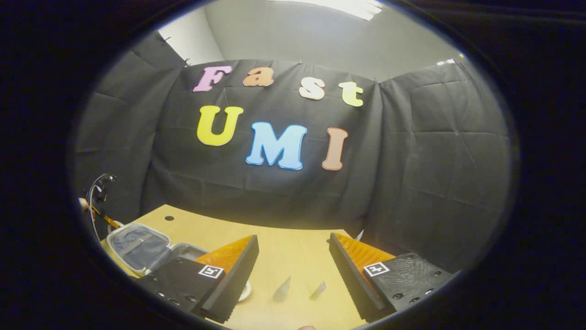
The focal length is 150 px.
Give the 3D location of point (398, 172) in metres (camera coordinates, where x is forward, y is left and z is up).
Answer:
(0.711, -0.623, -0.021)

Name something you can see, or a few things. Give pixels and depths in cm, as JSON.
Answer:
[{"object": "table", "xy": [284, 243], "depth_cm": 58.6}]

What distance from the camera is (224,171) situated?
78.5cm

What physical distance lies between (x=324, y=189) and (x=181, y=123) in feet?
3.54

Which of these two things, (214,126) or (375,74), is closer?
(214,126)

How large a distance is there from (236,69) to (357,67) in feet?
3.33

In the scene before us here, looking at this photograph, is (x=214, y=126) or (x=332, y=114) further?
(x=332, y=114)

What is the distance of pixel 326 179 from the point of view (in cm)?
85.1

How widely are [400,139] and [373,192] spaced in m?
0.43

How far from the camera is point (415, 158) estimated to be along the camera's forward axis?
2.004 feet

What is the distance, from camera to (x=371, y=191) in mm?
877

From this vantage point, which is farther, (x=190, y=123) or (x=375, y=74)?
(x=375, y=74)

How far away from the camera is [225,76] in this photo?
2.495 feet

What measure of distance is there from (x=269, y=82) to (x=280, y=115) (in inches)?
11.82

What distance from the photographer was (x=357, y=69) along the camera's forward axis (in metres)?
0.89

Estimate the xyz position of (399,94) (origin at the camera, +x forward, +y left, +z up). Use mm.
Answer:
(703, -765, 607)

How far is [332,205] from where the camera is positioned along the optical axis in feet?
2.82

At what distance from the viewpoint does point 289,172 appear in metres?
0.83
